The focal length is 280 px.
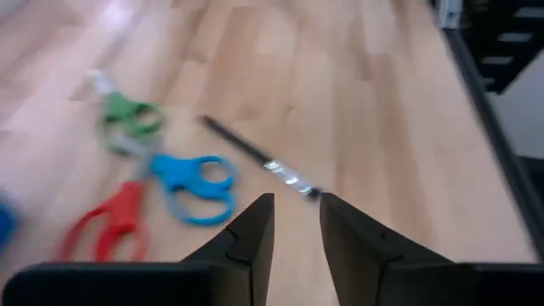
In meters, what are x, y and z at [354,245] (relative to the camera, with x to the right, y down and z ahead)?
(0.021, 0.024, 0.073)

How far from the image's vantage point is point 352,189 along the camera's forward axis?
0.713 feet

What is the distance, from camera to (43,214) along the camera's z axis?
20.8 cm

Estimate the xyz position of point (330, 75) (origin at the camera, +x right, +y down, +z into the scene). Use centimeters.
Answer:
(6.0, -8.6, 29.4)

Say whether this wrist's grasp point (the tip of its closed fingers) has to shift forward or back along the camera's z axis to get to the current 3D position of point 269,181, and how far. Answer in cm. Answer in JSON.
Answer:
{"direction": "forward", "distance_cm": 11.3}

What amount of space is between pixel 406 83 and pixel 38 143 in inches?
14.18

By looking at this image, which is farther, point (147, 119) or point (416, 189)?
point (147, 119)

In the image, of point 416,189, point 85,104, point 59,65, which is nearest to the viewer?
point 416,189

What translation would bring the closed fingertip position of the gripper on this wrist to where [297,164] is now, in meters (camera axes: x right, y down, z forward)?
(0.009, -0.012, 0.122)

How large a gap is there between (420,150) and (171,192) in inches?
8.34

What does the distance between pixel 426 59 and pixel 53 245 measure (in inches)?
15.29

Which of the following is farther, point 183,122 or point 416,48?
point 416,48

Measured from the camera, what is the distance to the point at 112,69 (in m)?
0.305

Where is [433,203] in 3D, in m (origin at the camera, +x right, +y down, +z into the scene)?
(0.122, 0.037, 0.210)

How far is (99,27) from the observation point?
0.352 metres

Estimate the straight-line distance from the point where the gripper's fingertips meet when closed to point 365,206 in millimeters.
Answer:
117

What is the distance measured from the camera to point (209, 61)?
0.310m

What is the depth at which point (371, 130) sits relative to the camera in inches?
9.89

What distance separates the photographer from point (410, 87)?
11.11 inches

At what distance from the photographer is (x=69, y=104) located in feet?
0.900

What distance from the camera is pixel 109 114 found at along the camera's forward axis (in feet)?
0.856

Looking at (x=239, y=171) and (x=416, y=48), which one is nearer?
(x=239, y=171)

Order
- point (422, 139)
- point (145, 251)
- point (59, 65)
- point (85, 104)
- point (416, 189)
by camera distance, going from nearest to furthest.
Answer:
point (145, 251), point (416, 189), point (422, 139), point (85, 104), point (59, 65)

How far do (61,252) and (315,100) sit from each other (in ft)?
0.789

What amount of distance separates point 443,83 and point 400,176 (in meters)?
0.133

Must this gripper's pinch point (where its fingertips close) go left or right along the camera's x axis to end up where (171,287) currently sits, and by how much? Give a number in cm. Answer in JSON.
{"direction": "left", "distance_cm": 2.3}

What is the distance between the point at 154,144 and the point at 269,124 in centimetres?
10.4
